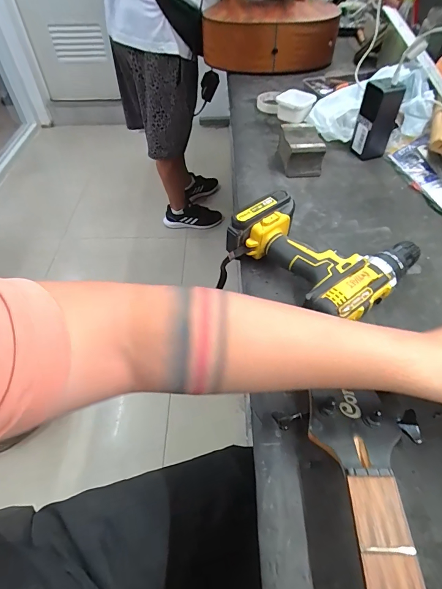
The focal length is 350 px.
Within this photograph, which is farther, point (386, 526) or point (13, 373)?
point (386, 526)

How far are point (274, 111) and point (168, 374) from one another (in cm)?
76.9

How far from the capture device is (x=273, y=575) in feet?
0.931

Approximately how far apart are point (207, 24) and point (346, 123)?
1.582ft

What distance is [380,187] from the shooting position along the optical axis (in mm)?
616

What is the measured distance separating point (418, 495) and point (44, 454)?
988 mm

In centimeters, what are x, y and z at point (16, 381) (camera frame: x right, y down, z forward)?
(-12.3, 5.2, 20.8)

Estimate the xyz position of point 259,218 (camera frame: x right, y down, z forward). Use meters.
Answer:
(0.053, -0.103, 0.467)

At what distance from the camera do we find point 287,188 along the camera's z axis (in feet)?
2.036

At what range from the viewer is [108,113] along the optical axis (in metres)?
2.456

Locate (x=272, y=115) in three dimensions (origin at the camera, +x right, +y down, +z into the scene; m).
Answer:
(0.119, -0.417, 0.805)

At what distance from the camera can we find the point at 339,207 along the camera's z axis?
1.937 feet

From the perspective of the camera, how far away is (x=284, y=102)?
74.8cm

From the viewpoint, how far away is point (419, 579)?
0.239 m

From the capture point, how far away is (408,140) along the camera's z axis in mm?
670

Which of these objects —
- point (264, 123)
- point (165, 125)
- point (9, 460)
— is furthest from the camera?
point (165, 125)

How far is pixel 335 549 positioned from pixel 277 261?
0.331m

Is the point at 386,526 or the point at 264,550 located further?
the point at 264,550

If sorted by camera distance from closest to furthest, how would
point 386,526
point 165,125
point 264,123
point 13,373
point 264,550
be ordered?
point 13,373
point 386,526
point 264,550
point 264,123
point 165,125

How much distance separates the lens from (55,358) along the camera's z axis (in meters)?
0.223

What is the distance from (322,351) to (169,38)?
47.03 inches

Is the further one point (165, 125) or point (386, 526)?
point (165, 125)

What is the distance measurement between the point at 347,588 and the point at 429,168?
24.95 inches
